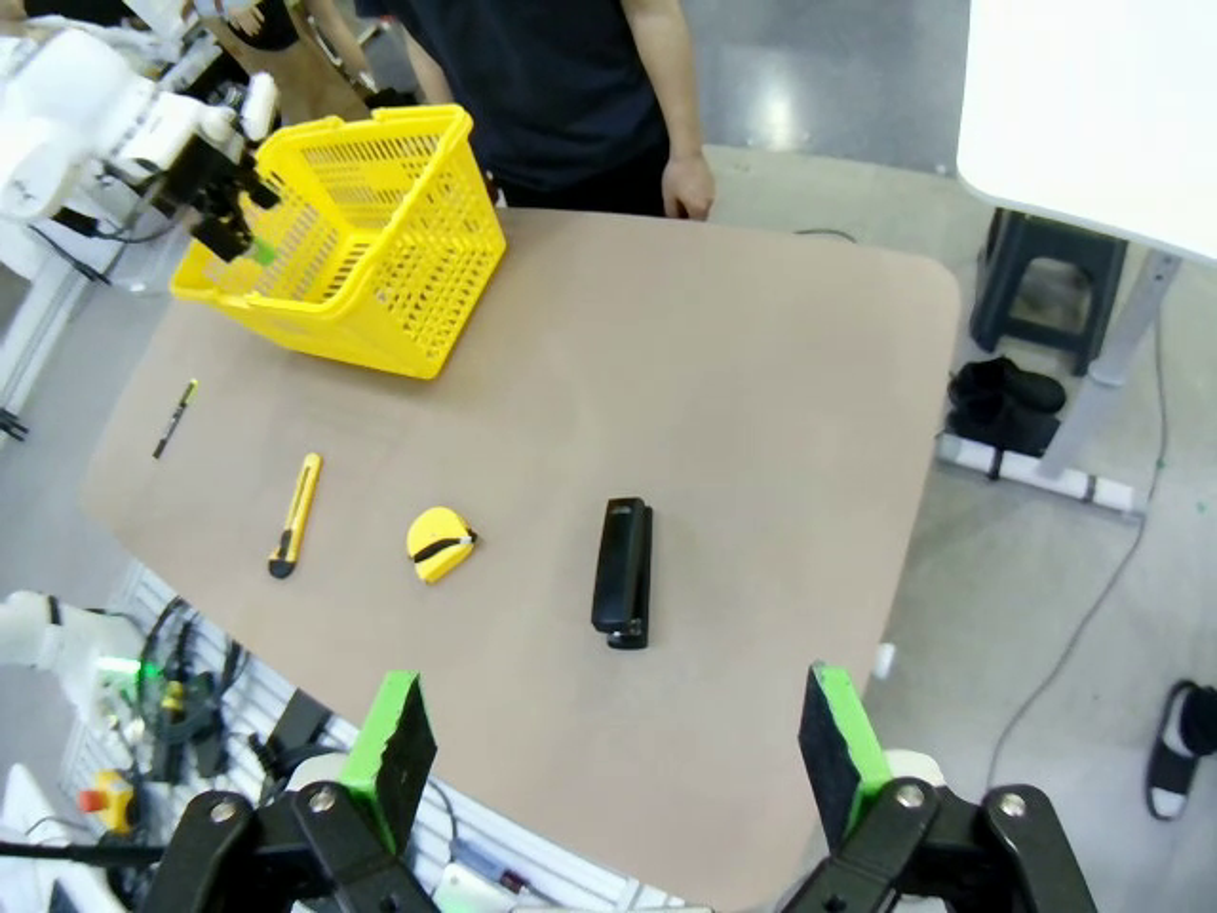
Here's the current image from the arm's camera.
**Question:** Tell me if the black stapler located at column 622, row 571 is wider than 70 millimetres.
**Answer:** No

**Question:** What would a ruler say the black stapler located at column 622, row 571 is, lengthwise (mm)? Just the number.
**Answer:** 118

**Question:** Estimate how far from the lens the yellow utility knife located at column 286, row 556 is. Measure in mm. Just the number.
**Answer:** 685

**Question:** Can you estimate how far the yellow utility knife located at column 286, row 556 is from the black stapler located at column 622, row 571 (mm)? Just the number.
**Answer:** 392

